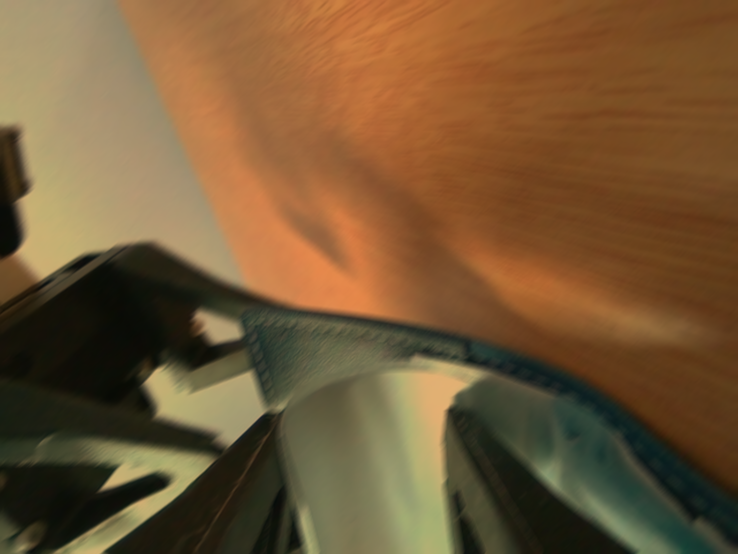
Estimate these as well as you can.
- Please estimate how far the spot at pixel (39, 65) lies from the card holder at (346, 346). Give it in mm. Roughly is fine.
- 646 millimetres
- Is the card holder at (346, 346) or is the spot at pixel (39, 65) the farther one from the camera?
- the spot at pixel (39, 65)
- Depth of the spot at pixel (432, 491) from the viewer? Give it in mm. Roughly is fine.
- 102 millimetres
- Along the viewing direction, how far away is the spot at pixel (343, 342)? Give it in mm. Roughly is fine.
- 101 millimetres
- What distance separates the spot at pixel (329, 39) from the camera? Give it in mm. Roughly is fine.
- 99 millimetres
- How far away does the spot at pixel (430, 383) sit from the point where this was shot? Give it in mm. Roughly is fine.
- 91 millimetres
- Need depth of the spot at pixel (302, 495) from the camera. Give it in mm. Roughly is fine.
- 95 millimetres
